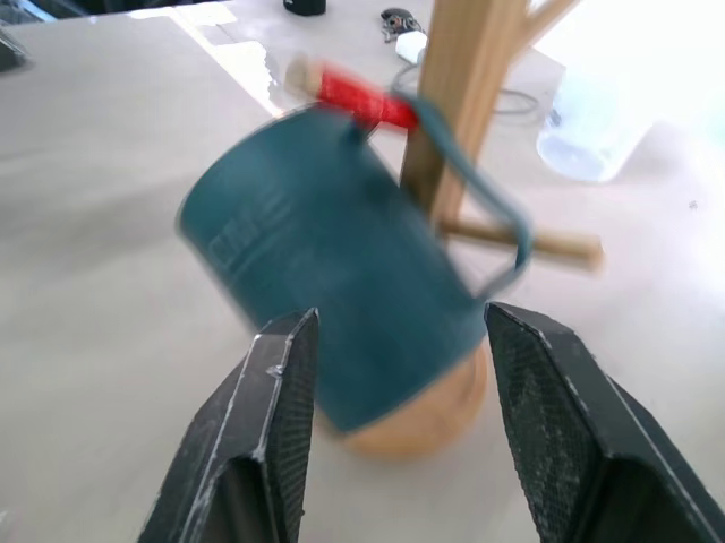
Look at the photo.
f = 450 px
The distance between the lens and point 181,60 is 47.8 cm.
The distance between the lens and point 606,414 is 6.0 cm.
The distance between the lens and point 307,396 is 8.3 cm.
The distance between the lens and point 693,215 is 37.9 cm.
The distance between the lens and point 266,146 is 14.8 cm.
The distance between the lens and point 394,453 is 19.9 cm.
